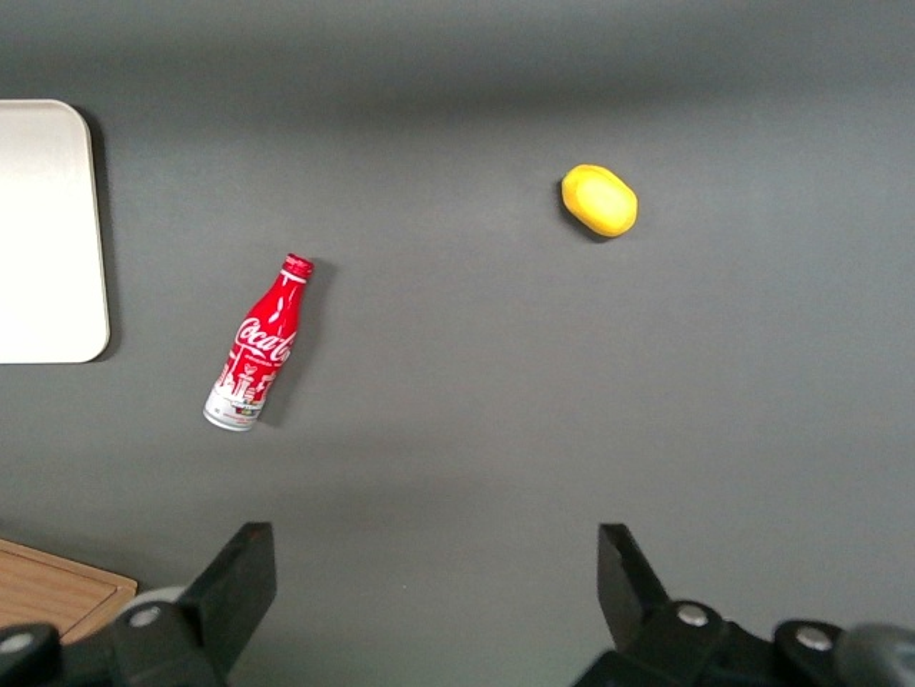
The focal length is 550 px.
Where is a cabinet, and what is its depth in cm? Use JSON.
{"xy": [57, 601], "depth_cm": 57.2}
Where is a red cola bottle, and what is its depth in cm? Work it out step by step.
Location: (262, 348)
Opposite edges: (224, 428), (302, 257)
Span in the image = √((302 − 224)² + (428 − 257)²) = 188 px
Actual span ≈ 19.0 cm
Distance from the camera = focal length × actual span ÷ span in the image = 550 × 19.0 ÷ 188 = 55.6 cm
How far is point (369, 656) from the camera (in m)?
0.636
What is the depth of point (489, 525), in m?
0.614
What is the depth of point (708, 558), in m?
0.619
